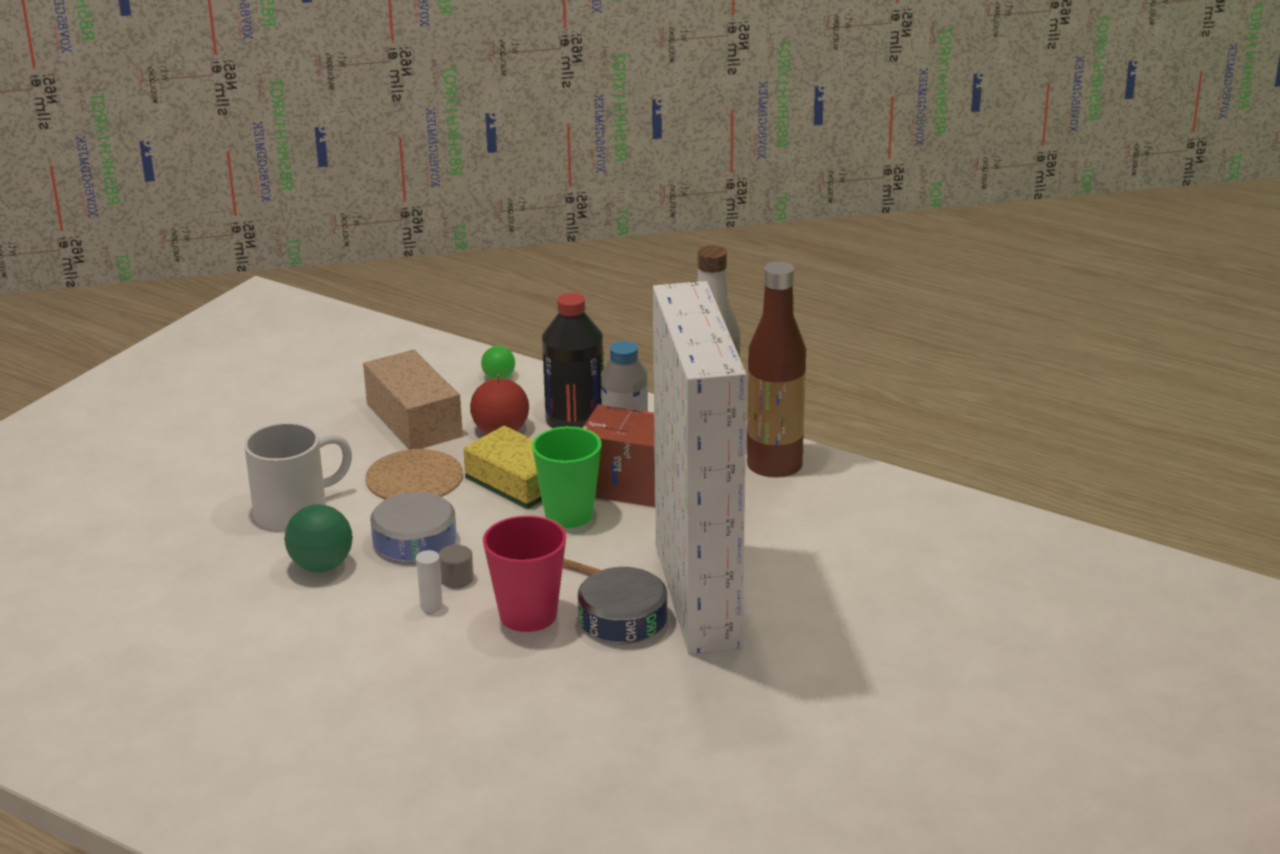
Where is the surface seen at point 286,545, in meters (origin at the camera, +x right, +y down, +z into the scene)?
(-0.345, 0.116, 2.019)

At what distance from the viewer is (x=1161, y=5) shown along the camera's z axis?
4766 millimetres

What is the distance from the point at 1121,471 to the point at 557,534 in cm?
217.3

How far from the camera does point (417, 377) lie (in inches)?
89.37

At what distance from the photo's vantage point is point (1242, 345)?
4.311 metres

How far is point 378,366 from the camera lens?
2.293m

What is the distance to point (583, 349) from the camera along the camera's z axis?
7.278 feet

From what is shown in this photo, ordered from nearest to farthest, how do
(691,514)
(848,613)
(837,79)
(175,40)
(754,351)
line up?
1. (691,514)
2. (848,613)
3. (754,351)
4. (175,40)
5. (837,79)

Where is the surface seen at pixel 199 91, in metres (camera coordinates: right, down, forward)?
(-0.947, -0.721, 4.450)

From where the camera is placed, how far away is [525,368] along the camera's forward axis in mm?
2397

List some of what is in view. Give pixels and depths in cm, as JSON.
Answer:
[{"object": "bottle", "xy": [776, 381], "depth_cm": 212.4}]

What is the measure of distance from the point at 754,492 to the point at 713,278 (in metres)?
0.227

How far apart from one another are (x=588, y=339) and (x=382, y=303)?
237.0cm

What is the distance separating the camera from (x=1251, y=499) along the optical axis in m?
3.798

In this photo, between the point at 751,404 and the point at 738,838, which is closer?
the point at 738,838

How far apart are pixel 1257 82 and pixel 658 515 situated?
131.83 inches

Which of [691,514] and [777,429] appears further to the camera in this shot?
[777,429]

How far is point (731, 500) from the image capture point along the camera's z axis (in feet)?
6.033
